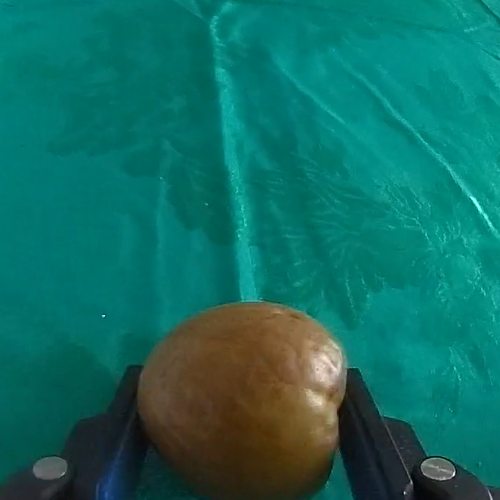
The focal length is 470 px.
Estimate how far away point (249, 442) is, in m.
0.089
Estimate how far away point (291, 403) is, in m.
0.091
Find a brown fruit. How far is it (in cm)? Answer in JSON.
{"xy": [239, 394], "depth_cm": 9.1}
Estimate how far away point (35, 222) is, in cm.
15.3
